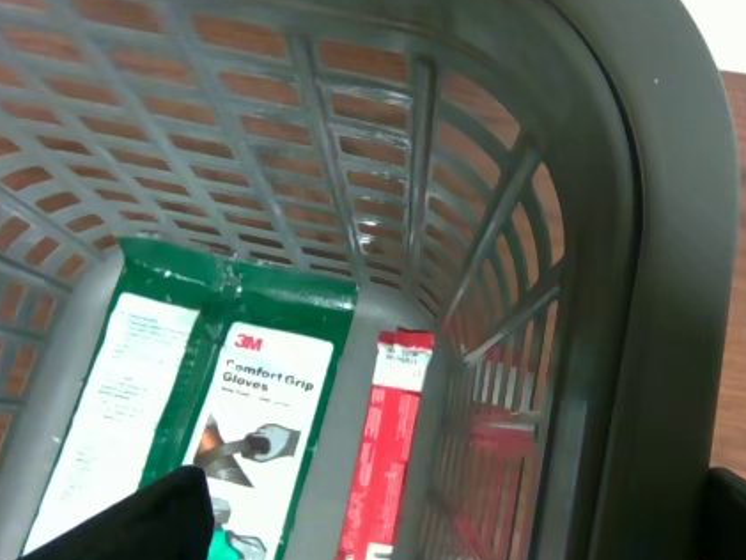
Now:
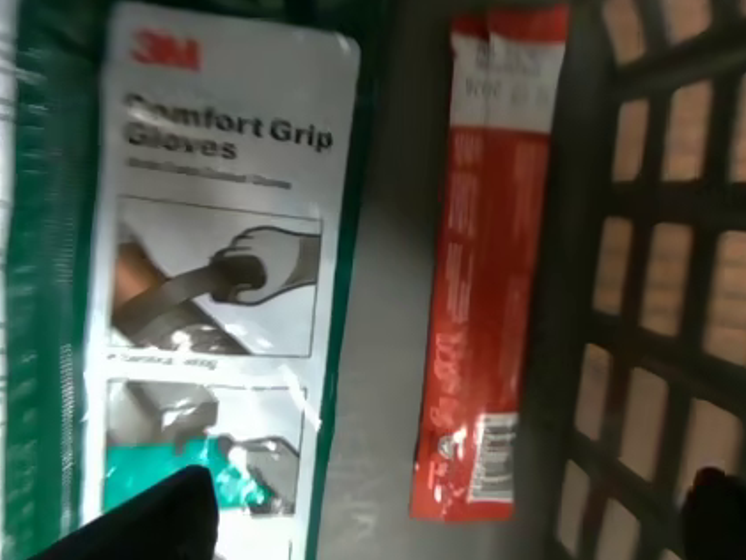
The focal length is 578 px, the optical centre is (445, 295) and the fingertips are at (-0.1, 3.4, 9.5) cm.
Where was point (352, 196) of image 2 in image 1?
[319, 413]
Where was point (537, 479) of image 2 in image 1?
out of view
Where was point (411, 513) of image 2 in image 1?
out of view
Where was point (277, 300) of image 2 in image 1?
[273, 461]
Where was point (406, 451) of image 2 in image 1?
out of view
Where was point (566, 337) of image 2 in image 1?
[418, 501]
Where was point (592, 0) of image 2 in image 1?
[441, 332]
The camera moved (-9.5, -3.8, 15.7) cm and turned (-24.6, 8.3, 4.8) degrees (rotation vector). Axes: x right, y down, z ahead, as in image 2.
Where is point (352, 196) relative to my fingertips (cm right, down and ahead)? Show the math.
In image 1: (319, 413)
Lens distortion: small
Corrected for the turn = (319, 413) rotated by (24.6, -8.3, -4.8) degrees = (227, 175)
Parallax in x = 227 - 352 = -125 px
Pixels from centre = 227 - 445 = -218 px
Depth = (focal length * move right - pixels from centre * move ahead) / parallax = (578 * (-9.5) - (-218) * 15.7) / (-125) = (-5491 - (-3422.6)) / (-125) = -2068.4 / (-125) = 16.5 cm
Right of the camera = (x - centre x) * depth / focal length = (352 - 445) * 16.5 / 578 = -2.7 cm
Down from the camera = (y - centre y) * depth / focal length = (196 - 295) * 16.5 / 578 = -2.8 cm
Offset = (right, down, depth) - fingertips = (-2.7, -2.8, 16.5) - (-0.1, 3.4, 9.5) = (-2.6, -6.2, 7.0) cm
Would closing now pinch that exact spot? no
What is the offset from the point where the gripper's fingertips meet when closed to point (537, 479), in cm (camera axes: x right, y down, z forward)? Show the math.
In image 1: out of view, so can't triangulate
Depth ~ 19.0 cm
Right of the camera = (x - centre x) * depth / focal length = (537 - 445) * 19.0 / 578 = 3.0 cm
Down from the camera = (y - centre y) * depth / focal length = (479 - 295) * 19.0 / 578 = 6.0 cm
Offset = (right, down, depth) - fingertips = (3.0, 6.0, 19.0) - (-0.1, 3.4, 9.5) = (3.1, 2.6, 9.5) cm
Would closing now pinch that exact spot? no
